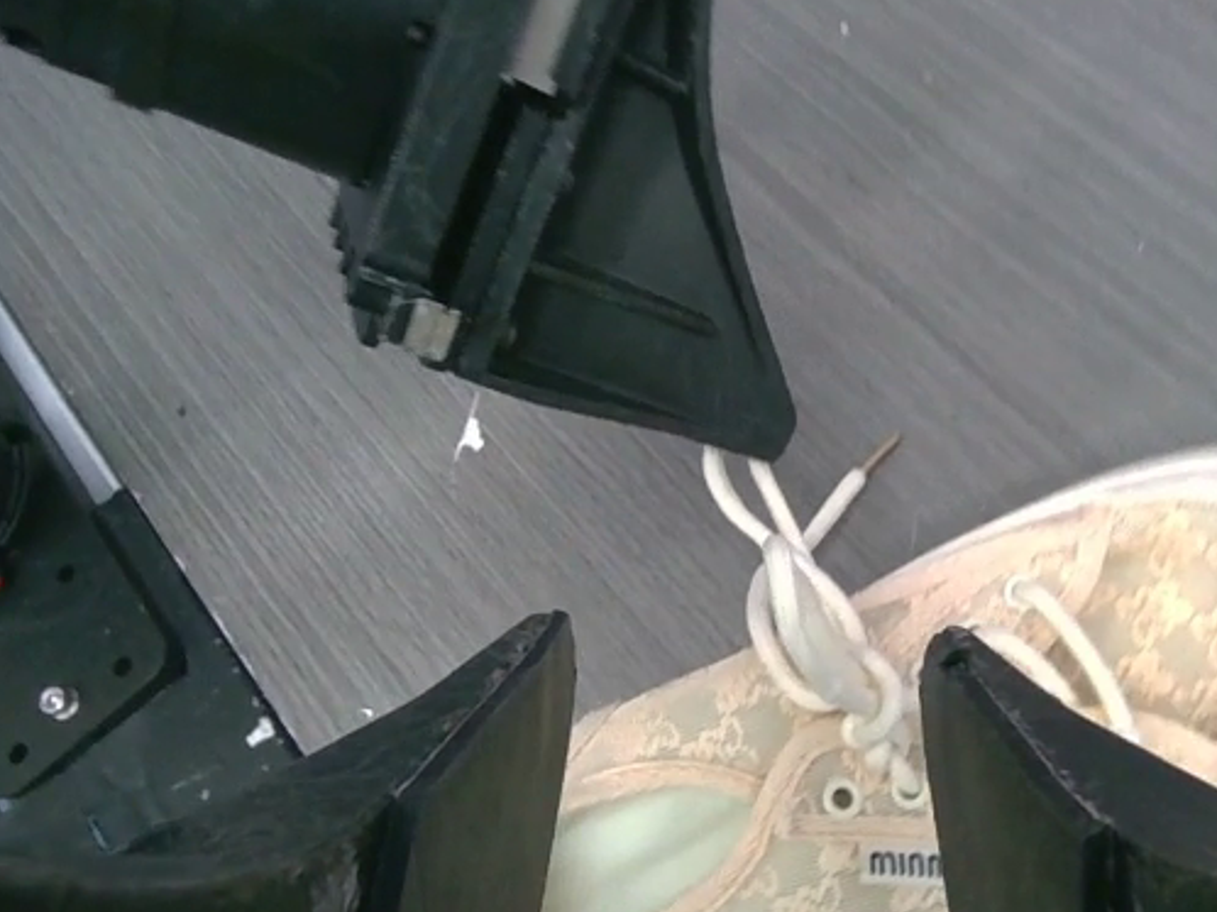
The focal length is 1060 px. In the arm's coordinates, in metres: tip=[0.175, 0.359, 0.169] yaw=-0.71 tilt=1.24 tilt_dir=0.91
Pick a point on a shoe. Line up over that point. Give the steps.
Shoe: pixel (1198, 592)
Spot straight below the gripper: (810, 747)
Offset right in the image ≈ 0.092 m
Offset up in the image ≈ 0.037 m
Image right, in the arm's axes = (cos(yaw), sin(yaw)) = (cos(-0.71), sin(-0.71)) = (0.758, -0.652)
Image up, in the arm's axes = (-sin(yaw), cos(yaw)) = (0.652, 0.758)
Move = offset right × image right + offset up × image up = 0.092 × (0.758, -0.652) + 0.037 × (0.652, 0.758) = (0.094, -0.032) m
Target = tip + move = (0.175, 0.359) + (0.094, -0.032) = (0.269, 0.327) m
Distance to move = √(0.094² + (-0.032)²) = 0.099 m
Already lined up (within 0.02 m)? 0.099 ≥ 0.02, so no
